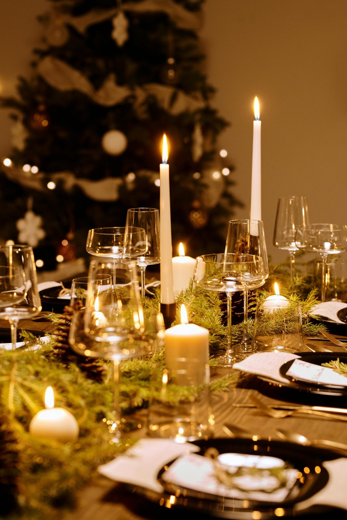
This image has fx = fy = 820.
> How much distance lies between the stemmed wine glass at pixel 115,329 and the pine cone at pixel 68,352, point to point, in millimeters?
Roughly 137 millimeters
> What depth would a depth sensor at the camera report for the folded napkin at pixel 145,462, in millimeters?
Roughly 897 millimeters
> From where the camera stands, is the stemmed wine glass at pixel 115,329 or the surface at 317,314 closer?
The stemmed wine glass at pixel 115,329
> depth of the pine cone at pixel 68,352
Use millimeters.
Roughly 1134 millimeters
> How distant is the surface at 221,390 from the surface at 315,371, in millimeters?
Roughly 139 millimeters
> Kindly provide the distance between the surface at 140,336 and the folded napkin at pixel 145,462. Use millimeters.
Roughly 168 millimeters
